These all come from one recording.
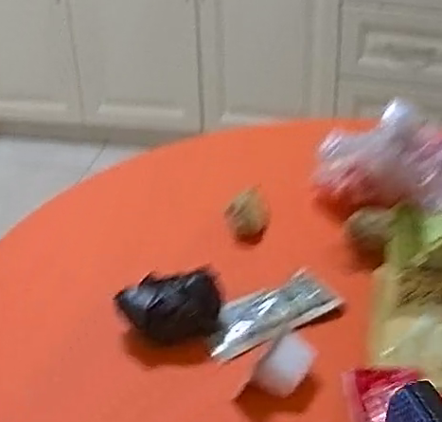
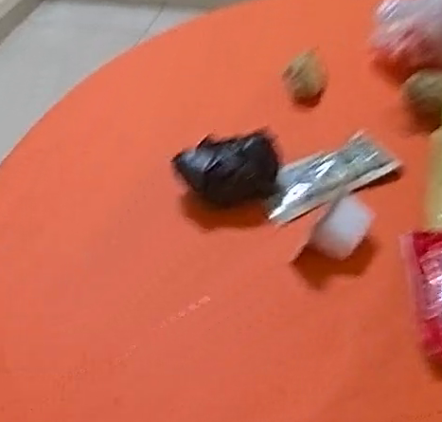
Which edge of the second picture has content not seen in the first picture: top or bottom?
bottom
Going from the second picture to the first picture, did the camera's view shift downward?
no
